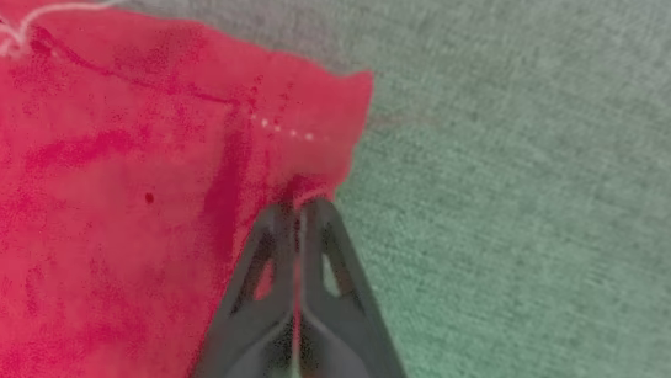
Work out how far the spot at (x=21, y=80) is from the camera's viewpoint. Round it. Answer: About 11 cm.
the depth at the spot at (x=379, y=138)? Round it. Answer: About 13 cm.
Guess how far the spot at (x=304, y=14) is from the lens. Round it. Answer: About 12 cm.
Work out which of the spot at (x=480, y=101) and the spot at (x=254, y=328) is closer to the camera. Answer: The spot at (x=254, y=328).
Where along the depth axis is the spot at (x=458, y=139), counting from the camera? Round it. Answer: About 13 cm.
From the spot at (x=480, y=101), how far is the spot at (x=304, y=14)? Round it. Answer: About 4 cm.
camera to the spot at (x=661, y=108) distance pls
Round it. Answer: About 13 cm.
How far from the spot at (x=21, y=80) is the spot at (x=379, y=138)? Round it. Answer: About 7 cm.
